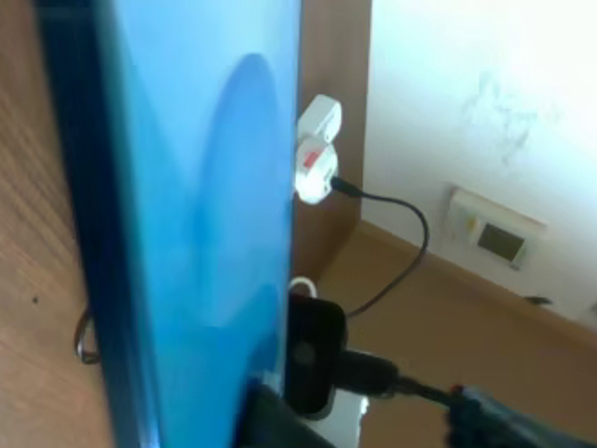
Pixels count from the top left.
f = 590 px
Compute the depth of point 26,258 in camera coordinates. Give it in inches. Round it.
14 in
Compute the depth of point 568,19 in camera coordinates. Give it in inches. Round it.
22 in
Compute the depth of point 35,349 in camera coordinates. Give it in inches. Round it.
16 in
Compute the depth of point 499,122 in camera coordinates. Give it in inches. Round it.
28 in
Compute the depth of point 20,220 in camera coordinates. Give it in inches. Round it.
13 in
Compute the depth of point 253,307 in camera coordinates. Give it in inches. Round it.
5 in
